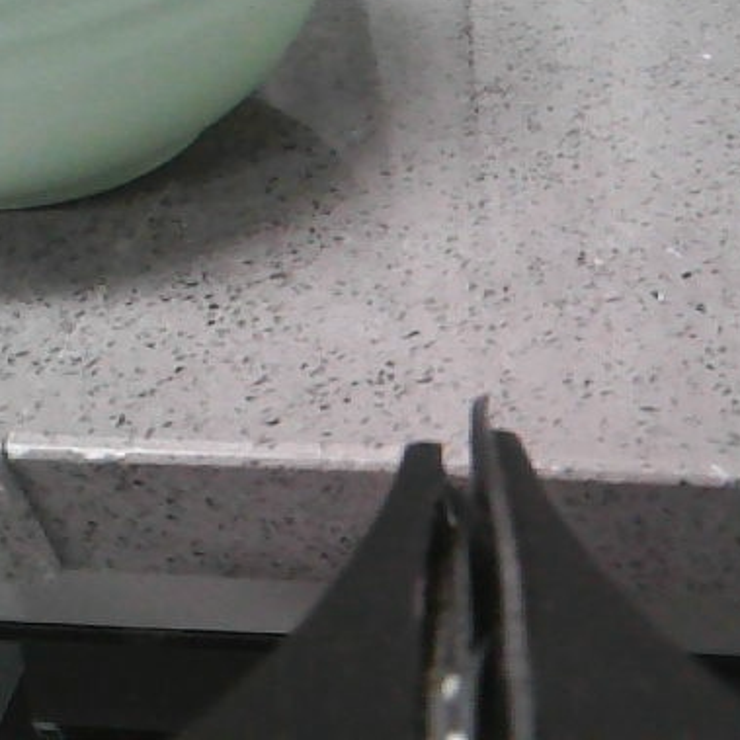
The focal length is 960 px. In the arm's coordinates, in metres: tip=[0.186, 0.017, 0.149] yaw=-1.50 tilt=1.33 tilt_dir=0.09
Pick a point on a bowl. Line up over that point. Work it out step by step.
Bowl: pixel (45, 16)
Where the gripper would land: (498, 699)
Gap right in the picture: about -0.075 m
Gap up in the picture: about 0.098 m
Picture right, in the arm's axes = (cos(yaw), sin(yaw)) = (cos(-1.50), sin(-1.50)) = (0.071, -0.997)
Picture up, in the arm's axes = (-sin(yaw), cos(yaw)) = (0.997, 0.071)
Move = gap right * picture right + gap up * picture up = -0.075 * (0.071, -0.997) + 0.098 * (0.997, 0.071) = (0.092, 0.082) m
New position = tip + move = (0.186, 0.017) + (0.092, 0.082) = (0.278, 0.099) m
Length of the move = sqrt(0.092^2 + 0.082^2) = 0.123 m
Lined up to begin with (within 0.02 m)? 0.123 >= 0.02, so no
